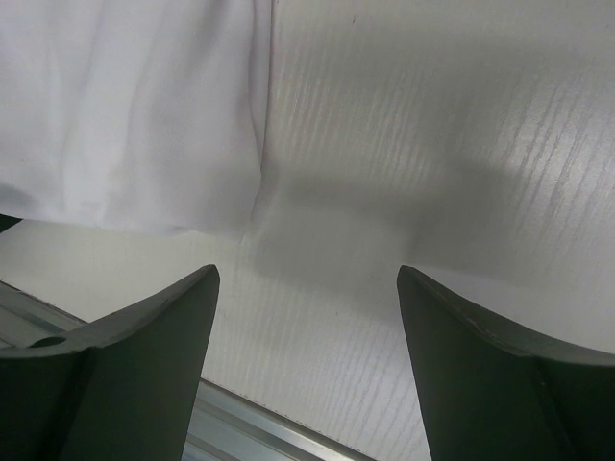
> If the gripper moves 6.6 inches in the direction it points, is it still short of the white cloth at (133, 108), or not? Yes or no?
No
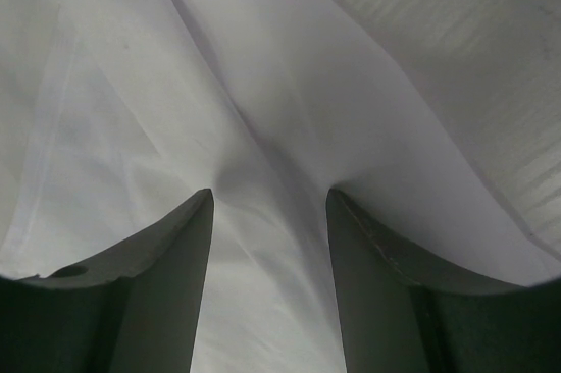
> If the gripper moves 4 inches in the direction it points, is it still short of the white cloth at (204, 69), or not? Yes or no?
No
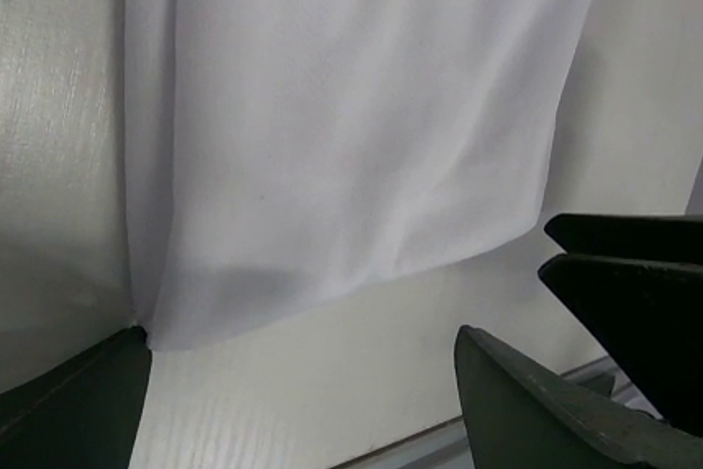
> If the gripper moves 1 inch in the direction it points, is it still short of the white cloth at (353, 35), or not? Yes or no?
Yes
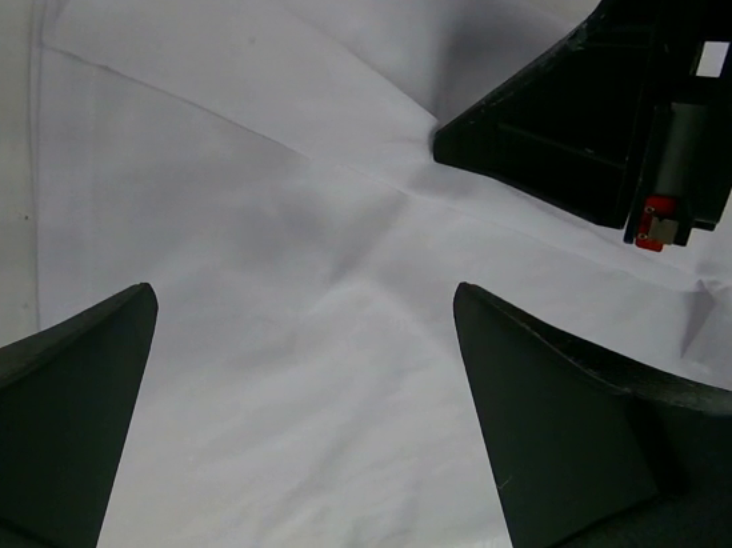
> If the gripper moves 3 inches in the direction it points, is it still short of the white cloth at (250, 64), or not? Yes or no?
Yes
